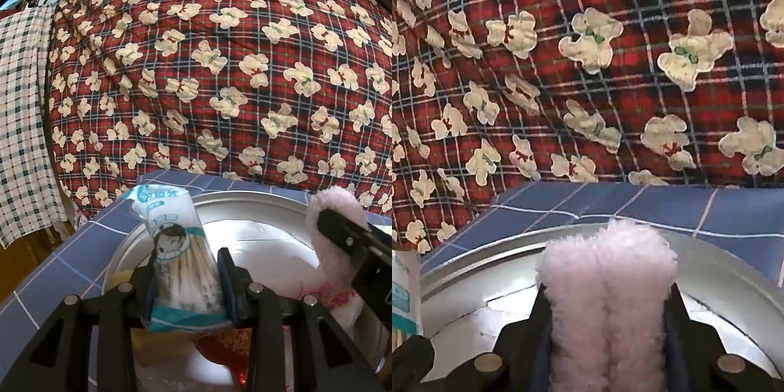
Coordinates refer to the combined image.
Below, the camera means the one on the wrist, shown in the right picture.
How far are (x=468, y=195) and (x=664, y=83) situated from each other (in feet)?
1.413

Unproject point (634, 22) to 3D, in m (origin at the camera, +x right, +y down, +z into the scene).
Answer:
(0.044, -0.171, 0.333)

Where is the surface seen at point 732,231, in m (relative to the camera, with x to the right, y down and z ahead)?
(0.132, 0.032, 0.318)

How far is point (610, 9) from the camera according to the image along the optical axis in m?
0.334

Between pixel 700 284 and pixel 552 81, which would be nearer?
pixel 700 284

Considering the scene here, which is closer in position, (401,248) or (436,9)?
(436,9)

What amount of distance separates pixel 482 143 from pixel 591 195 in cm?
24.0

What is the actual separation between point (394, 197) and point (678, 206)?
62.4 cm

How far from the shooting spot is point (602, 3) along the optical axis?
334mm

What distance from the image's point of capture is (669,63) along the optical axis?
33.7 cm

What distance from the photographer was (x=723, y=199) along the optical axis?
1.195 ft

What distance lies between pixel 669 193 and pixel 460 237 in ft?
0.837

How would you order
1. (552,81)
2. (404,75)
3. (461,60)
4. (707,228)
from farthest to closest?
(404,75) > (461,60) > (552,81) > (707,228)

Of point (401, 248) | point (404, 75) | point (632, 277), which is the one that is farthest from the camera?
point (401, 248)

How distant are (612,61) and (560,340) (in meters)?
0.322

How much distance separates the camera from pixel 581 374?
0.318 ft

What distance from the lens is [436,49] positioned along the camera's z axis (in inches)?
20.66

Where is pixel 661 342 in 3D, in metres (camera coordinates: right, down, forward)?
(0.021, 0.042, 0.099)

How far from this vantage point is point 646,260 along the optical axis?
108 millimetres

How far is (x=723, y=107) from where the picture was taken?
1.103 feet

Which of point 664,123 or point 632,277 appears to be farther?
point 664,123

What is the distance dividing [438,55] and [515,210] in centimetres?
29.7

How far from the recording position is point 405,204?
2.384 feet
